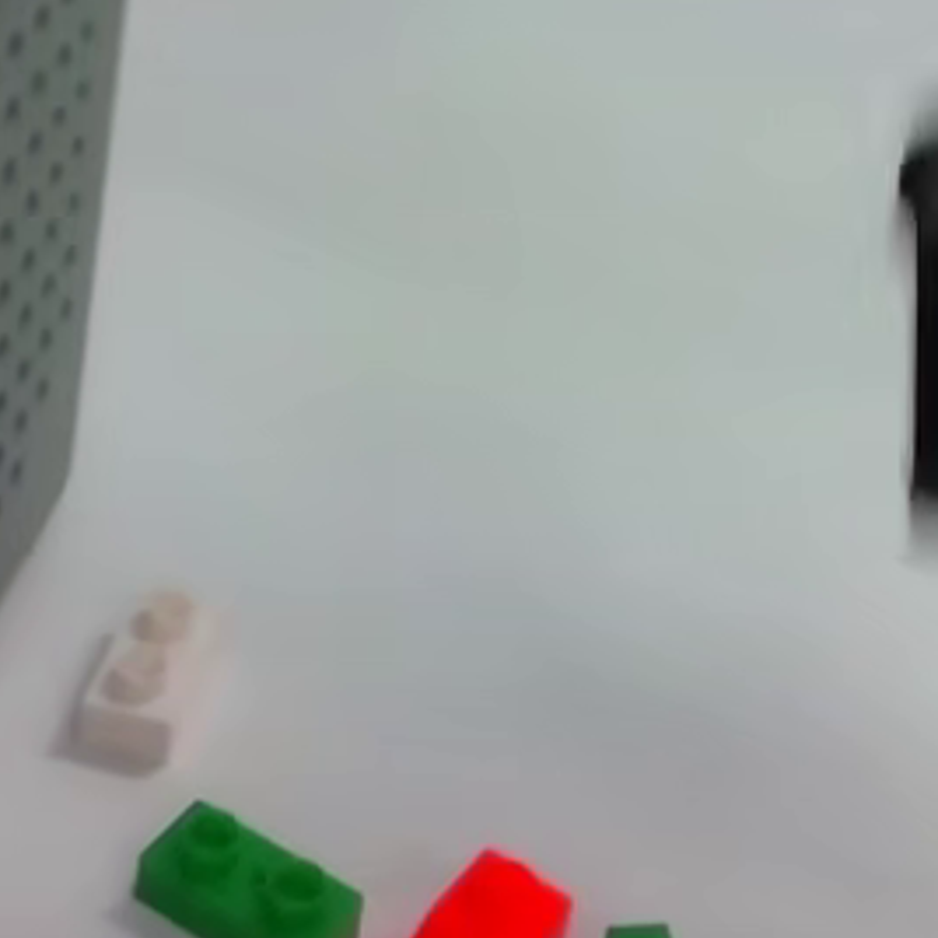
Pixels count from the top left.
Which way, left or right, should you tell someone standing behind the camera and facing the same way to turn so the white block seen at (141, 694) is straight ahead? Left.
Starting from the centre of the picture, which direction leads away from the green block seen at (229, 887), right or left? Right.
